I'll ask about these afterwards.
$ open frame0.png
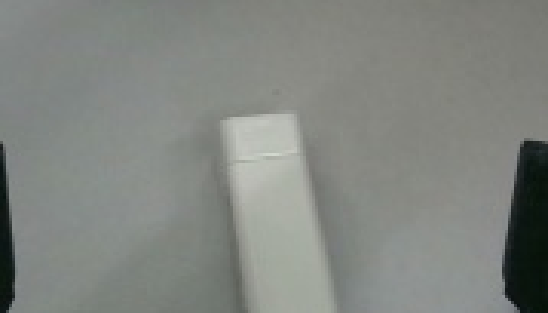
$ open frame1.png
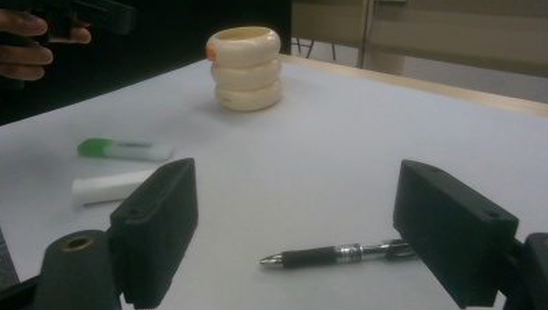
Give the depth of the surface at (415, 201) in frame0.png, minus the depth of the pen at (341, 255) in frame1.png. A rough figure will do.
-34 millimeters.
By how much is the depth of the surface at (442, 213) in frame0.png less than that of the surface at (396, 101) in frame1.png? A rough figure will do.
251 millimeters.
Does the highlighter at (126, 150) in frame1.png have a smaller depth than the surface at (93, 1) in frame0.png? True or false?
False.
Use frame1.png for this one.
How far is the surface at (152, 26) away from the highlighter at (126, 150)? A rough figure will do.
729 millimeters.
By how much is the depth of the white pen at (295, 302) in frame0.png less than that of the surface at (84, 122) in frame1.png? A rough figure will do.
292 millimeters.
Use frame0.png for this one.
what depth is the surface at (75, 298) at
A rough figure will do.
155 millimeters.
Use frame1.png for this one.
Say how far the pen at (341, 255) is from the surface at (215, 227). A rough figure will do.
107 millimeters.
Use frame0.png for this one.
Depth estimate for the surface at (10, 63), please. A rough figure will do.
176 millimeters.
